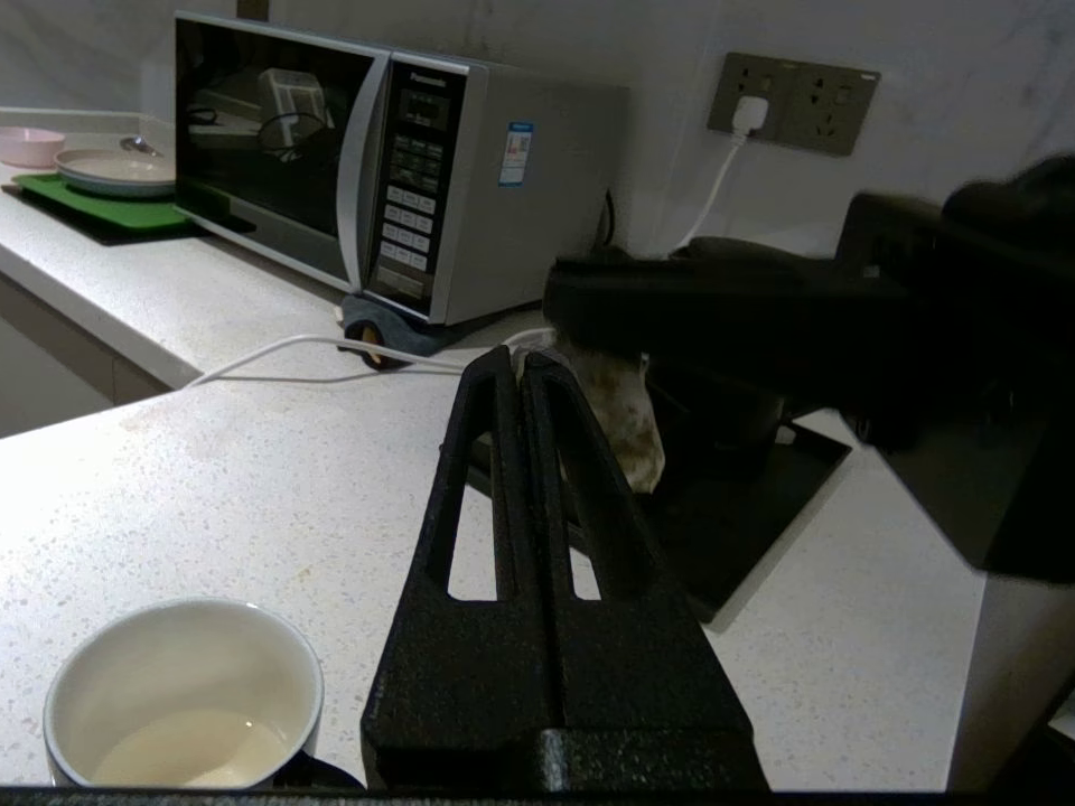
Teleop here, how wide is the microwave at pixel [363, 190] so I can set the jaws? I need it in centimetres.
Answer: about 26.5 cm
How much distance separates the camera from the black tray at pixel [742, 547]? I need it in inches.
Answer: about 21.3 in
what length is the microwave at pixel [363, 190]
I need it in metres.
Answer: about 0.541 m
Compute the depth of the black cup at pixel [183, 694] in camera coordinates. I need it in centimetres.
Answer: about 29.9 cm
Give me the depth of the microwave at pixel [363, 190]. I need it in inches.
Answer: about 29.7 in
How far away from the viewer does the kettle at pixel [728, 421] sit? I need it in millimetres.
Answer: about 630 mm
